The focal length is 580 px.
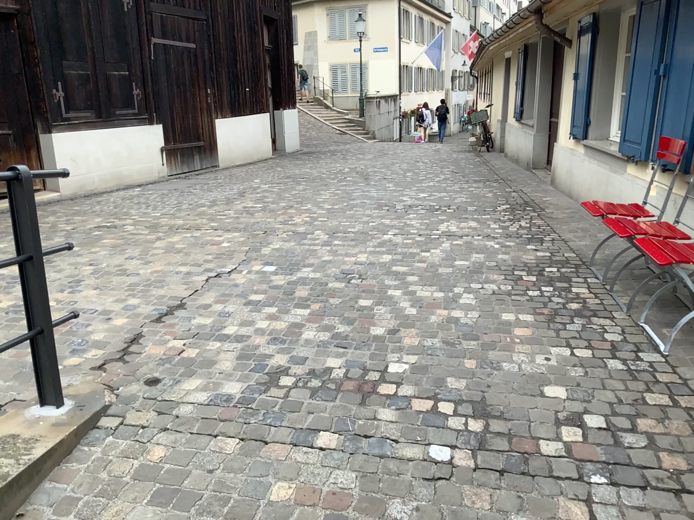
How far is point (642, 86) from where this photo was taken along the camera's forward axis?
14.4 feet

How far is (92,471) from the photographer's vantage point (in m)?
2.06

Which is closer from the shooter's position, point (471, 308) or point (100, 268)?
point (471, 308)

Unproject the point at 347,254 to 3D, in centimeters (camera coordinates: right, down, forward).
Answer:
(5, -5, 459)

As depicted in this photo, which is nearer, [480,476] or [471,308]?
[480,476]

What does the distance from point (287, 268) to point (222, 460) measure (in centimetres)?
230

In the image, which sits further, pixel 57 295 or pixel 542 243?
pixel 542 243

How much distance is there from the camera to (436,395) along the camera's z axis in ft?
8.13

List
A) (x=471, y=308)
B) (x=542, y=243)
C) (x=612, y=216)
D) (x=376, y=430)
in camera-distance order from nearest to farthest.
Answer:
(x=376, y=430) < (x=471, y=308) < (x=612, y=216) < (x=542, y=243)

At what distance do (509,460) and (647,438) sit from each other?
553mm

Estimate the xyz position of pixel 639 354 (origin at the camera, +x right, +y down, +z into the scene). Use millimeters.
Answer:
(1431, 453, 2764)

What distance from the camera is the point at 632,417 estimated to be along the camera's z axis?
7.48 feet

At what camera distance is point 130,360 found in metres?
2.88

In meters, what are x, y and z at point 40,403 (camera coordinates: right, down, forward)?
(-1.23, 0.59, 2.37)

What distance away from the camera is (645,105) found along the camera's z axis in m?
4.28

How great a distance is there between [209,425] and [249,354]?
0.63 metres

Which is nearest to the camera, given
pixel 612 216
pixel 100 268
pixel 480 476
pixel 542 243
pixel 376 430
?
pixel 480 476

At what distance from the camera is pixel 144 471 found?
2055 mm

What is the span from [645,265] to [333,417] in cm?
281

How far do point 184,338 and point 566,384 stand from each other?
75.9 inches

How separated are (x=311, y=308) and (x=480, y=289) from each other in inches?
43.1

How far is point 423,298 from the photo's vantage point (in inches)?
142

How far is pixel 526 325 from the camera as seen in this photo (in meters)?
3.14
